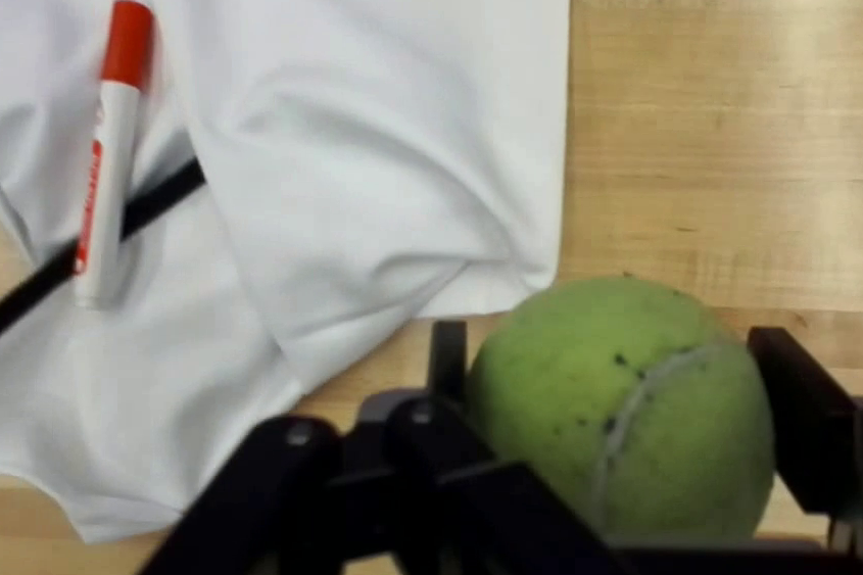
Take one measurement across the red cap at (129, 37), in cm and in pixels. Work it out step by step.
Actual size ~ 3.6 cm
Edges: (122, 82), (136, 2)
Apparent size = sqrt((136 - 122)**2 + (82 - 2)**2) = 81 px
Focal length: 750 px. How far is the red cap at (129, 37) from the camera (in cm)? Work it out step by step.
Distance from the camera = focal length * actual size / apparent size = 750 * 3.6 / 81 = 33.3 cm
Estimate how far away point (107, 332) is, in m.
0.35
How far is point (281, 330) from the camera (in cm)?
33.1
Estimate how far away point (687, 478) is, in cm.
13.4
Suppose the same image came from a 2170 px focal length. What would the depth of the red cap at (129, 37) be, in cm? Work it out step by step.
Distance from the camera = focal length * actual size / apparent size = 2170 * 3.6 / 81 = 96.4 cm
